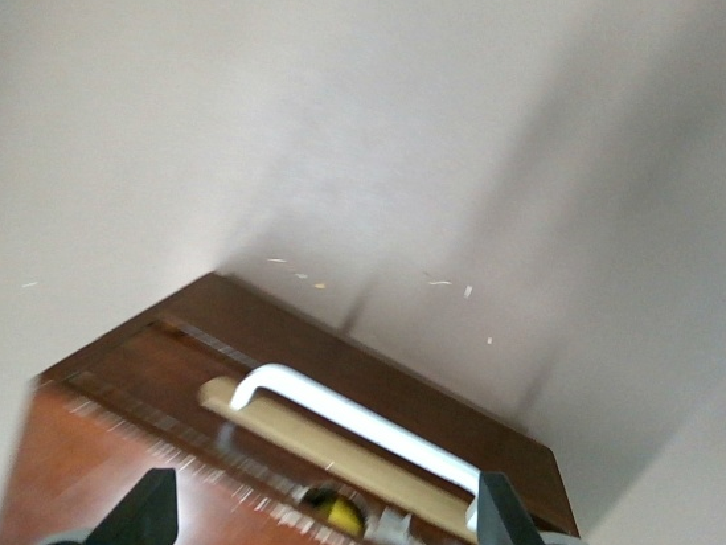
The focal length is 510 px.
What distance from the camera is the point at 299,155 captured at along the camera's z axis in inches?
16.43

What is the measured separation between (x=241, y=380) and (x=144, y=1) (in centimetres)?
30.4

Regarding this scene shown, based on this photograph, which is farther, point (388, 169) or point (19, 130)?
point (19, 130)

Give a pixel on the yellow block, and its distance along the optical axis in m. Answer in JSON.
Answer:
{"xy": [345, 513], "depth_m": 0.268}

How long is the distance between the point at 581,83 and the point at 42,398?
1.296 feet

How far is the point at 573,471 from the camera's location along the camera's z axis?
45.2 centimetres

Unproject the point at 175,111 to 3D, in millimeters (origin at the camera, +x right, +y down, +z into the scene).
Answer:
(-154, -132, 423)

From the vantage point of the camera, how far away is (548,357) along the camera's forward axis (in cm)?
42.9

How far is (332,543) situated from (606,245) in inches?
11.66

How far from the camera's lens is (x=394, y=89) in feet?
1.289

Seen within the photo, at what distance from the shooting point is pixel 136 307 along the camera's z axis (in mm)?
477

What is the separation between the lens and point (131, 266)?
466 millimetres

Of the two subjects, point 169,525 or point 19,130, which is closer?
point 169,525

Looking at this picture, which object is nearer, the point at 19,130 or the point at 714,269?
the point at 714,269

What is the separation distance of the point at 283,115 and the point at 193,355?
20.1 centimetres

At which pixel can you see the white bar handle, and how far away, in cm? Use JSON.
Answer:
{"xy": [357, 419], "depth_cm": 29.0}

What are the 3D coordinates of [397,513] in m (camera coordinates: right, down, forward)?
(0.019, 0.136, 0.282)

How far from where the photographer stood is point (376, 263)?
16.96 inches

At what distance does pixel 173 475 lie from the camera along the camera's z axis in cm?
14.9
